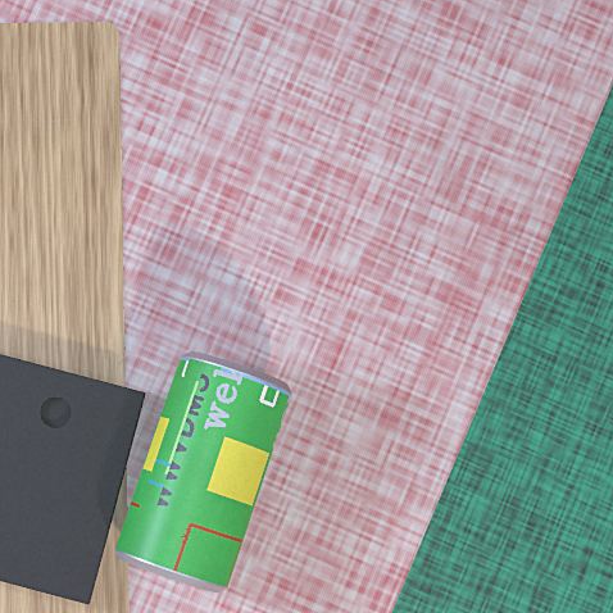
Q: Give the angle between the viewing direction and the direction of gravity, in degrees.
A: about 8 degrees
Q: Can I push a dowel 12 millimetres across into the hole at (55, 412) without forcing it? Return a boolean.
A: true
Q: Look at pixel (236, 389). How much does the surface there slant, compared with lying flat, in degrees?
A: about 4 degrees
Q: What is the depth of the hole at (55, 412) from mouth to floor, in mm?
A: about 4 millimetres
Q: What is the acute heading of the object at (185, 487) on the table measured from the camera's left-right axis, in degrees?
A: about 72 degrees
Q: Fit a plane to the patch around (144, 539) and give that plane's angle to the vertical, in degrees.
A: about 54 degrees
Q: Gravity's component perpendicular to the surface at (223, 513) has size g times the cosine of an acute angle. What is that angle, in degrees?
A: about 32 degrees
